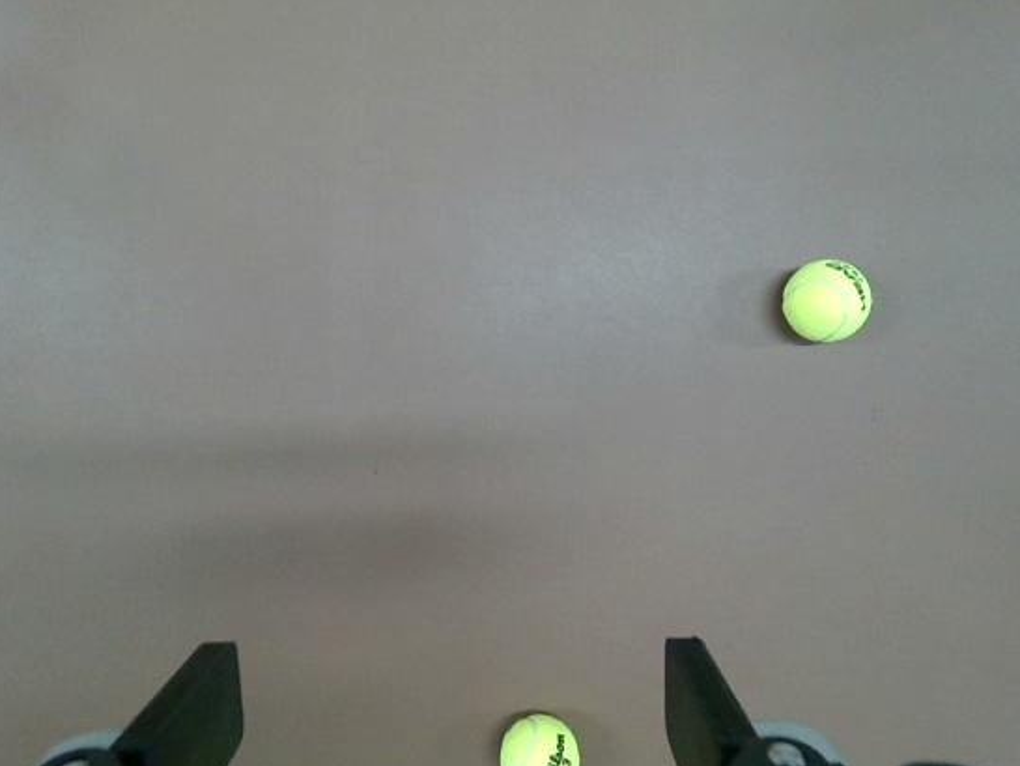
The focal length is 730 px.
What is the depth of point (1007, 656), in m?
0.65
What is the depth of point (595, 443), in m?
0.63
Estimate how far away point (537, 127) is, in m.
0.61
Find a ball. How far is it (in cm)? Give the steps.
Pixel: (540, 753)
Edges: (501, 759), (580, 759)
Span in pixels = 580 − 501 = 79 px
Real span ≈ 6.6 cm
Depth = focal length × real span / span in pixels = 730 × 6.6 / 79 = 61.0 cm
